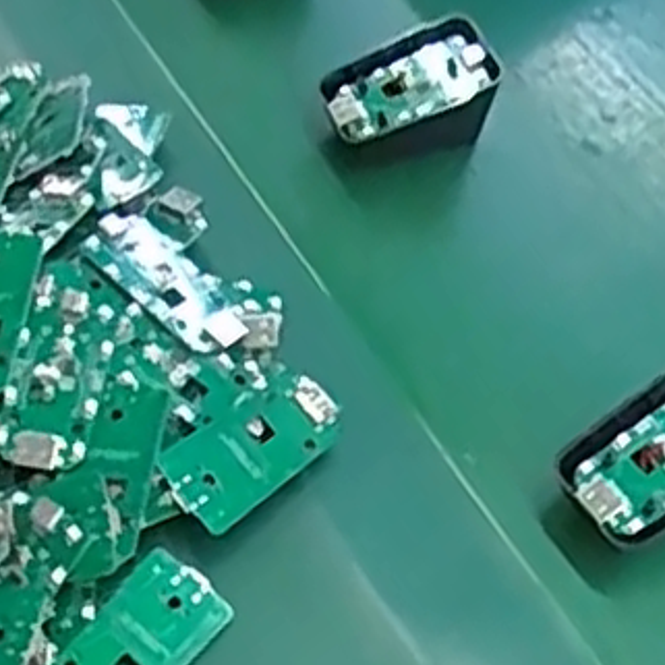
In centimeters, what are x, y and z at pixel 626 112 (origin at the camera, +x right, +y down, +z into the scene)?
(13.0, -9.7, 55.4)

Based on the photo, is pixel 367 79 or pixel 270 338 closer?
pixel 270 338

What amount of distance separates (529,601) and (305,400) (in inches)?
3.83

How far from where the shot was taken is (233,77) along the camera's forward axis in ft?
1.824

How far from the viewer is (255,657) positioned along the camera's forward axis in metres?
0.363

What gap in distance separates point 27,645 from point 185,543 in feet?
0.198

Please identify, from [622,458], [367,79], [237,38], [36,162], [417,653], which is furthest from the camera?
[237,38]

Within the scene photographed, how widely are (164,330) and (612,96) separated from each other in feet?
0.841

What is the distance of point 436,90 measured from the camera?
0.505 meters

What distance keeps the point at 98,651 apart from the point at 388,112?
0.251 metres

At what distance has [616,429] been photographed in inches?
16.15

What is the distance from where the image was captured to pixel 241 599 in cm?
37.4

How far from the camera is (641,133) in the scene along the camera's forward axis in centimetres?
54.5

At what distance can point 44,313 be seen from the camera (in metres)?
0.397

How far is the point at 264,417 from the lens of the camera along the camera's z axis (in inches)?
15.81

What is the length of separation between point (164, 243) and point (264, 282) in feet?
0.129

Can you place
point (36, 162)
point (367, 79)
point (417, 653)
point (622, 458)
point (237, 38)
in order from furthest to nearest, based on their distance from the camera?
point (237, 38), point (367, 79), point (36, 162), point (622, 458), point (417, 653)

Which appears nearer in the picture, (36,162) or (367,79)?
(36,162)

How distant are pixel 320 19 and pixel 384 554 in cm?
29.0

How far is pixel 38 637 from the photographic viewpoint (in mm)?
344

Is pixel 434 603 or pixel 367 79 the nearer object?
pixel 434 603

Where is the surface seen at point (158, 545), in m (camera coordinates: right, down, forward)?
(-0.054, 0.066, 0.372)

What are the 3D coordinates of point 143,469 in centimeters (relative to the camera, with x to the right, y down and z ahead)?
(-6.0, 4.3, 37.9)
